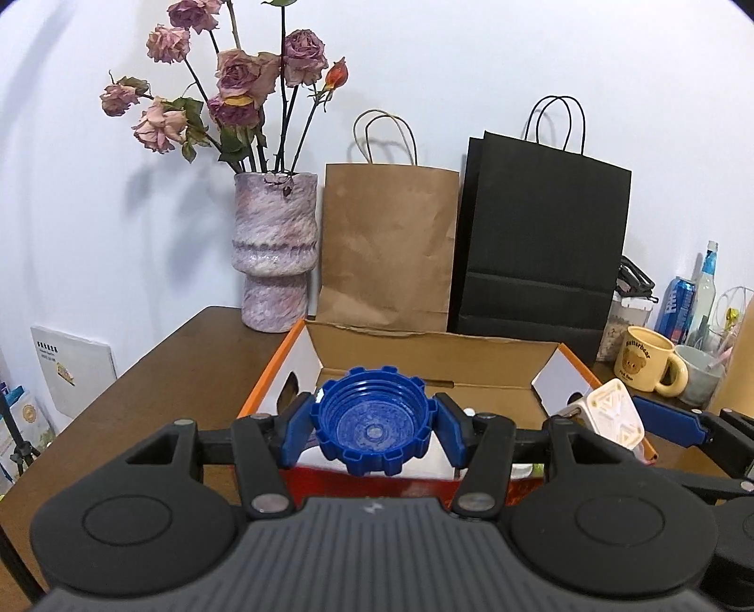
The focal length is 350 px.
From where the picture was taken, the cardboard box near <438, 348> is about 419 millimeters away.
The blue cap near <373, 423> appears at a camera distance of 146 millimeters.
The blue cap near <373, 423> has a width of 49 millimeters.
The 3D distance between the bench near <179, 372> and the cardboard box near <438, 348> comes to 330 millimeters.
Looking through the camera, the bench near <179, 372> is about 399 millimeters away.
